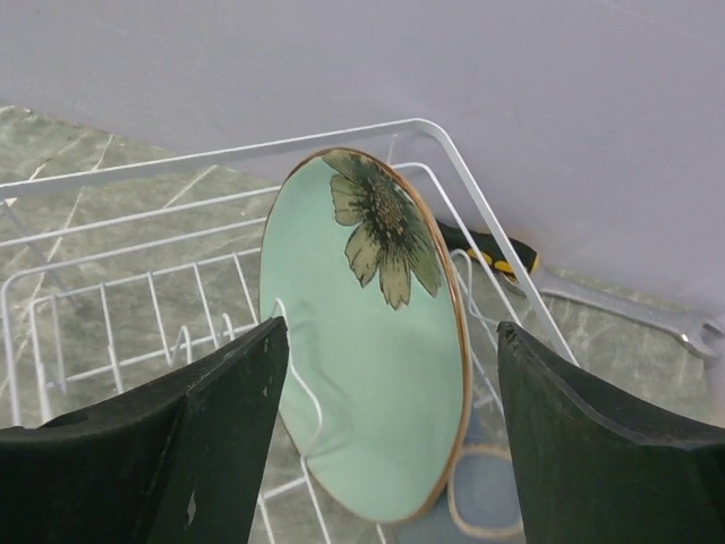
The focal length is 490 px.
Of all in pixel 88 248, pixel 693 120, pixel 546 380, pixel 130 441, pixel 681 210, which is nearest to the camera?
pixel 130 441

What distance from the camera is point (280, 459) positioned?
336 mm

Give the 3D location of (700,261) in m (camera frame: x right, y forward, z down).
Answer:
(0.295, 0.400, -0.009)

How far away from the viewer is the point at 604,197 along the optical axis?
1.225 ft

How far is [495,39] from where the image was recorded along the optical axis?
29.7cm

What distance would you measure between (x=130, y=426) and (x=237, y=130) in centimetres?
37.6

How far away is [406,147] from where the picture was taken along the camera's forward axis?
38.1 cm

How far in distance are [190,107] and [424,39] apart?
203 millimetres

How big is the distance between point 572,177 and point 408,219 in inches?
8.19

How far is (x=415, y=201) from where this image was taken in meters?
0.214

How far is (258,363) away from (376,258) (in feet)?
0.438

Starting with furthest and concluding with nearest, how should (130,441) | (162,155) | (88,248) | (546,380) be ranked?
(162,155)
(88,248)
(546,380)
(130,441)

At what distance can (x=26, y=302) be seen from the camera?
367 millimetres

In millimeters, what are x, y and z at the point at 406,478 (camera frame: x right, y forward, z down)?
(21, 234, 99)

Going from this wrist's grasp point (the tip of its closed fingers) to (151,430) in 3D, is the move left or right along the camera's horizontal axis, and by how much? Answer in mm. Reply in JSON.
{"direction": "left", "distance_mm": 40}

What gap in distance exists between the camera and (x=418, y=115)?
358 millimetres

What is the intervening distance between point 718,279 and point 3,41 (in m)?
0.621

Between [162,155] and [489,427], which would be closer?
[489,427]

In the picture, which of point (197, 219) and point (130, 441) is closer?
point (130, 441)

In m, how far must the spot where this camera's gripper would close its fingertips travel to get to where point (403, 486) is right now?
0.121

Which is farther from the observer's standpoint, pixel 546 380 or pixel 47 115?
pixel 47 115

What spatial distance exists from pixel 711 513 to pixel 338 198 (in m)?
0.238

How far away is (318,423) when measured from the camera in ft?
0.979

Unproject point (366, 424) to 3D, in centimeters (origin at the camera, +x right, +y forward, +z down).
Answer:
(0.3, 26.2, 8.1)

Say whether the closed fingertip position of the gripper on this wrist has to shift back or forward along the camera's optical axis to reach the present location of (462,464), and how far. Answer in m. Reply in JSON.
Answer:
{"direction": "forward", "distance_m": 0.086}

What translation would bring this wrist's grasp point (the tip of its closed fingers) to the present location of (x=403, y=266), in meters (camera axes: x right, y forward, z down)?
(0.011, 0.082, -0.020)

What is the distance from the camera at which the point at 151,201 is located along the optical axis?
42.4 centimetres
